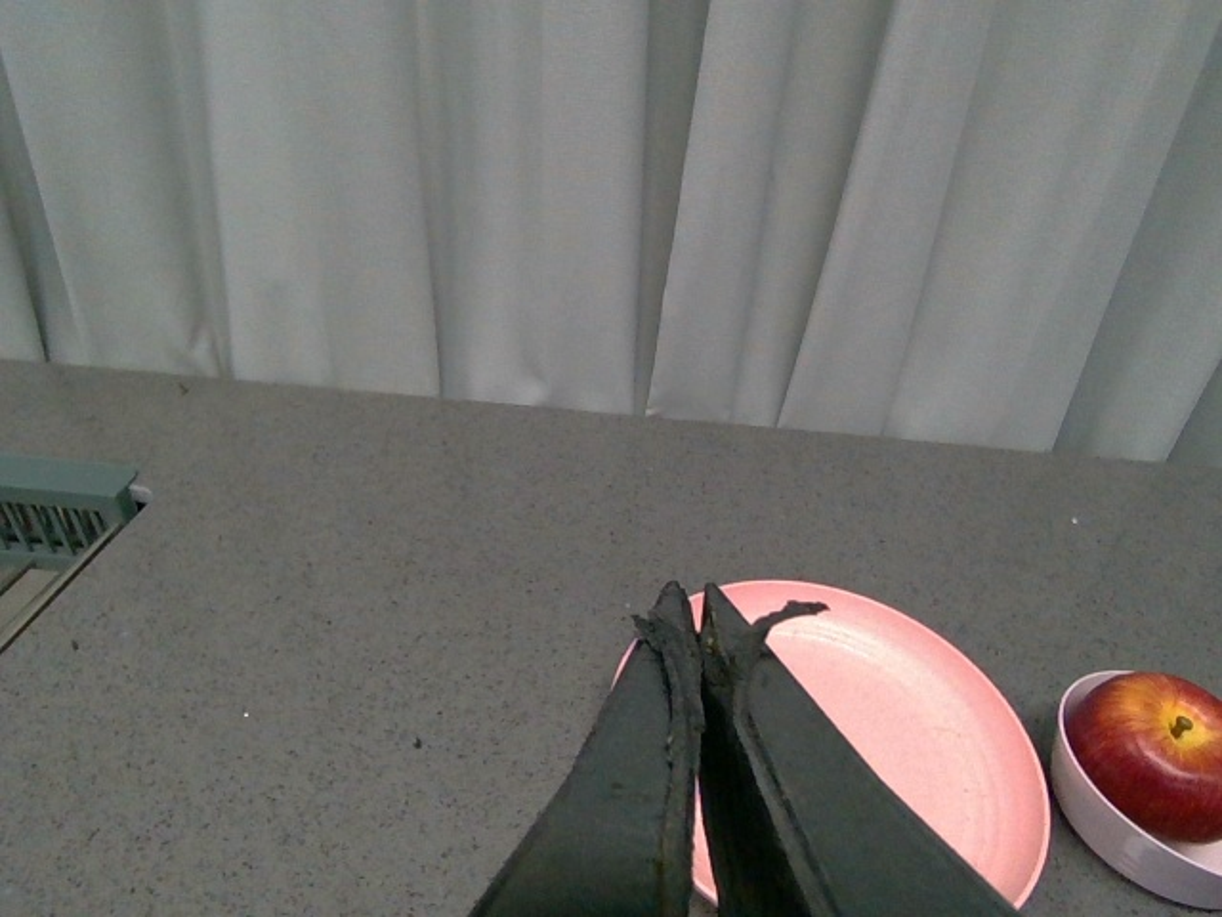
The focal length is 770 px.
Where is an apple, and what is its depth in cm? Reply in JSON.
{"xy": [1150, 726], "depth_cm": 37.1}
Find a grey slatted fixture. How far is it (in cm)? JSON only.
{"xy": [58, 505], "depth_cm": 59.3}
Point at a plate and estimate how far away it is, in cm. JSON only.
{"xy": [917, 726], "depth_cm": 43.2}
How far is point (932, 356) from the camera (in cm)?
68.8
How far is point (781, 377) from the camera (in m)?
0.713
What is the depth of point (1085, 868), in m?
0.380
